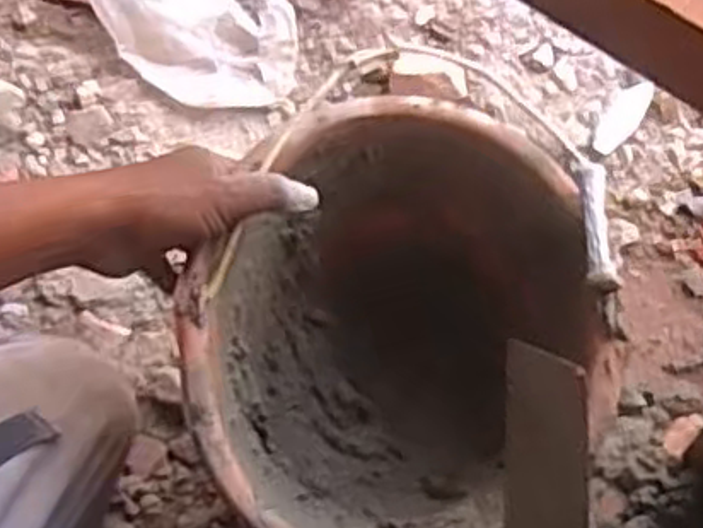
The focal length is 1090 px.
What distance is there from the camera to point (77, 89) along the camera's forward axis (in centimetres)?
97.9

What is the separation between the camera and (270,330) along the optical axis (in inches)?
31.51

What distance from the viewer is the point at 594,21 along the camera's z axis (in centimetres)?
47.4

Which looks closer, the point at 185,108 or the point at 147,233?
the point at 147,233

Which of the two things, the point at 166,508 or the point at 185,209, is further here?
the point at 166,508

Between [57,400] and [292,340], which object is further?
[292,340]

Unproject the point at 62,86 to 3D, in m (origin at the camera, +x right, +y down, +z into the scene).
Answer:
(-0.255, -0.157, 0.982)

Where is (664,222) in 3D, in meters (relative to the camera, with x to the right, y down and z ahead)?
(0.260, -0.034, 0.890)

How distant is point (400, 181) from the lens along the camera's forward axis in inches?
29.32

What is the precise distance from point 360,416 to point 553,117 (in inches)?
12.32

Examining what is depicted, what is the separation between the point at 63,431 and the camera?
69.5 centimetres

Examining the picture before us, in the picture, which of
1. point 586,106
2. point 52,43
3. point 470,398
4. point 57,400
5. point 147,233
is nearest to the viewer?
point 147,233

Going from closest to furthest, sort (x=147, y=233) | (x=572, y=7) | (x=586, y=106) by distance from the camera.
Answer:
(x=572, y=7) < (x=147, y=233) < (x=586, y=106)

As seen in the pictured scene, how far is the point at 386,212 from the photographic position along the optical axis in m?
0.77

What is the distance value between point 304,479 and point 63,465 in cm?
17.6

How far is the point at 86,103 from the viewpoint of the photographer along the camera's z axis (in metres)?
0.98

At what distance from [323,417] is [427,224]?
163mm

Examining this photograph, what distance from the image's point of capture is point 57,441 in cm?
68.7

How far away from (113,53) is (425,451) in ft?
1.54

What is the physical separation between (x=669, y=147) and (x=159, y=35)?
46.2 cm

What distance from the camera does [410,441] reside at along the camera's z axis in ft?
2.66

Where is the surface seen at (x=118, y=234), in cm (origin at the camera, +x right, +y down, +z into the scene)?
(-12.8, -1.6, 60.7)

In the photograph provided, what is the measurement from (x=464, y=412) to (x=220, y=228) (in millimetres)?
257
